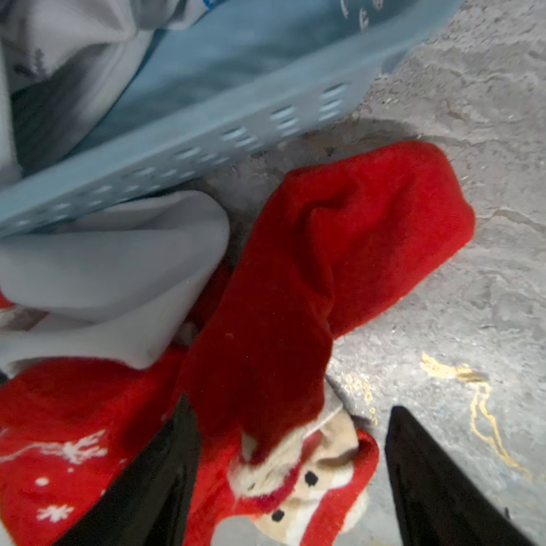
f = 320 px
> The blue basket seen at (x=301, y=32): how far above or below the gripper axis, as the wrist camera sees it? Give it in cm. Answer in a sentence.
Aligning the fingers with the blue basket seen at (x=301, y=32), as seen in the wrist camera, takes a vertical move of 10.2 cm up.
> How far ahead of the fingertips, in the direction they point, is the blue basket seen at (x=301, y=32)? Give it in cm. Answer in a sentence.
Along the tool axis, the blue basket seen at (x=301, y=32) sits beyond the tool tip by 9.0 cm.
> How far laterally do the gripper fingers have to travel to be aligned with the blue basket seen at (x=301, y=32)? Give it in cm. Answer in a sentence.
The left/right displacement of the blue basket seen at (x=301, y=32) relative to the tool tip is 0.3 cm right.
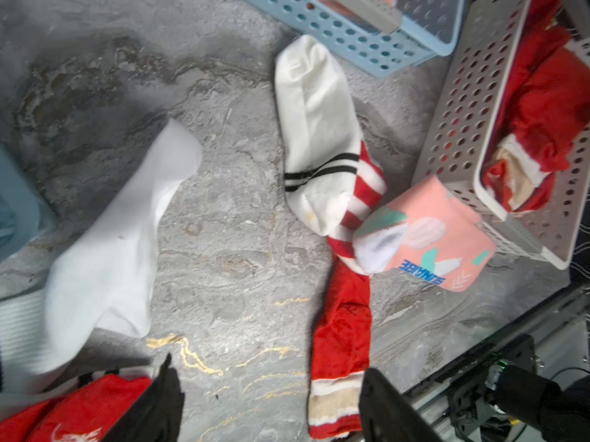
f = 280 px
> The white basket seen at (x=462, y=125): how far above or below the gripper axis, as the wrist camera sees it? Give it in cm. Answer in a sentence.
Aligning the fingers with the white basket seen at (x=462, y=125), as seen in the wrist camera, takes a vertical move of 4.0 cm up.
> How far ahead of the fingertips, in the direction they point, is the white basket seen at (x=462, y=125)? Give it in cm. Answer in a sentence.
Along the tool axis, the white basket seen at (x=462, y=125) sits beyond the tool tip by 26.2 cm.
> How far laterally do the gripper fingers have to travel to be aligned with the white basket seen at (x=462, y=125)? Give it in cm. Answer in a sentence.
The left/right displacement of the white basket seen at (x=462, y=125) relative to the tool tip is 21.0 cm right.
